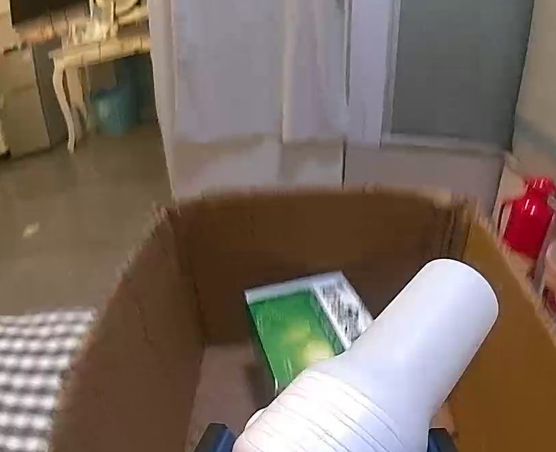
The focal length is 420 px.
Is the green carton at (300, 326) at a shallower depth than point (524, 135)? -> yes
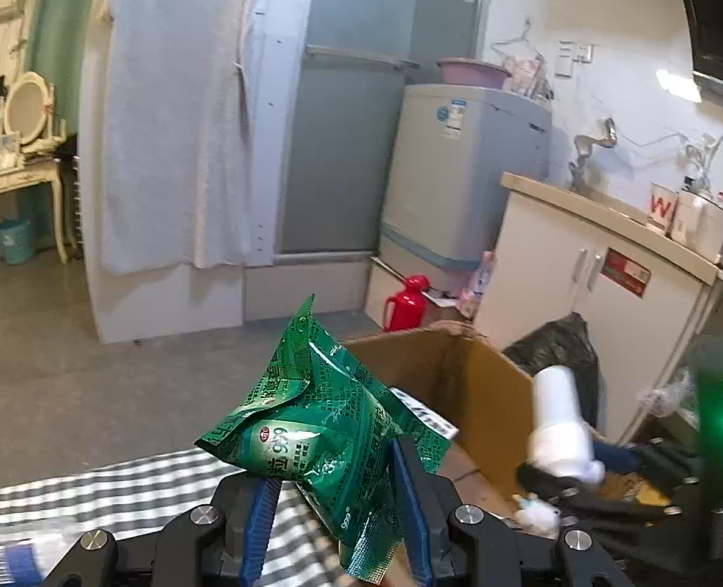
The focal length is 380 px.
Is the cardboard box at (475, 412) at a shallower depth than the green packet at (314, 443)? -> no
